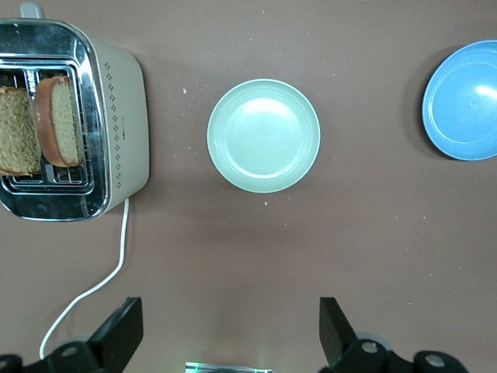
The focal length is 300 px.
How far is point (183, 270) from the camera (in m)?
0.62
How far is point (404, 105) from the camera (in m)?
0.54
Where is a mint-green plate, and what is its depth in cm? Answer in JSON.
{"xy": [262, 131], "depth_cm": 54.6}
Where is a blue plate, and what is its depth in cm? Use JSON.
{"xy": [460, 102], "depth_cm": 52.6}
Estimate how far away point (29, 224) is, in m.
0.60
